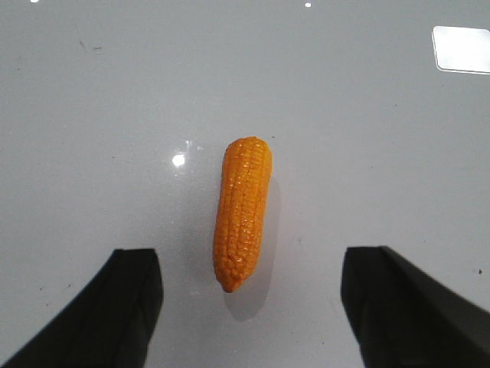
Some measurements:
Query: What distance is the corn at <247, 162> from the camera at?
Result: About 0.322 m.
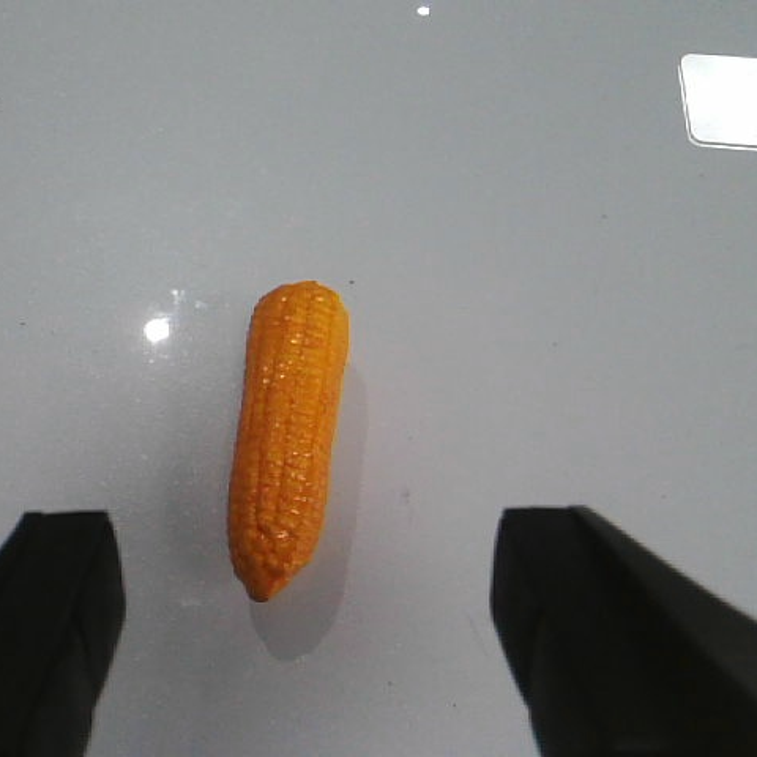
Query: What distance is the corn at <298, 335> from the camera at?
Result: About 0.322 m.
